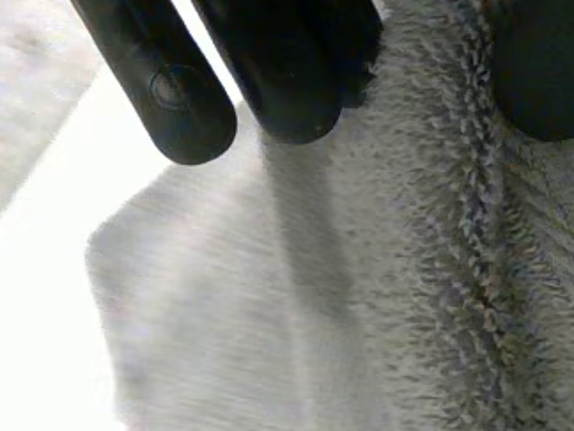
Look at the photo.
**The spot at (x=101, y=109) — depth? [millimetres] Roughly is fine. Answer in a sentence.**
The depth is 627 millimetres.

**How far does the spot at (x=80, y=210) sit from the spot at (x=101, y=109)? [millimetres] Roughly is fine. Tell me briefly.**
Somewhere around 153 millimetres.

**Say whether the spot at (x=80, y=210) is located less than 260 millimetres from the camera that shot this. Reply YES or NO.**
NO.

